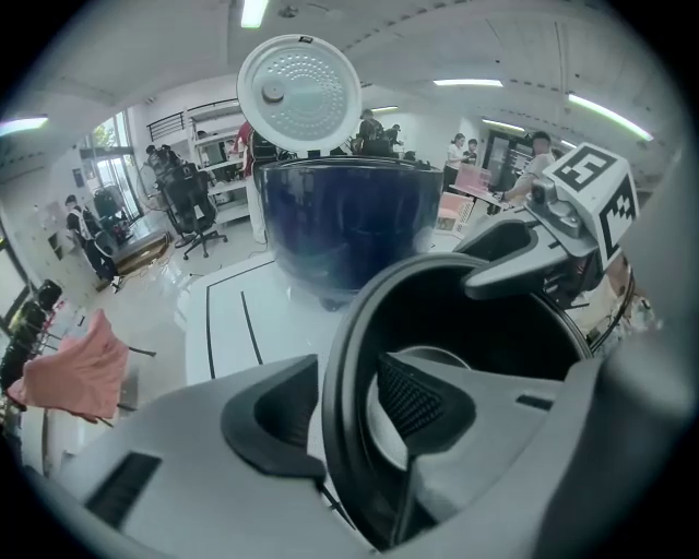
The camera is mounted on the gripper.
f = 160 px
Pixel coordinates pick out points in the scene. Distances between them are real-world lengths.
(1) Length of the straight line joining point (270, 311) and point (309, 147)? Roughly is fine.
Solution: 33 cm.
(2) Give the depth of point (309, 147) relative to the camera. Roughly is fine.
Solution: 28 cm.
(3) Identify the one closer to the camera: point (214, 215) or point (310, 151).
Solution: Point (310, 151).
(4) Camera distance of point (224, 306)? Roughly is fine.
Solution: 28 cm.
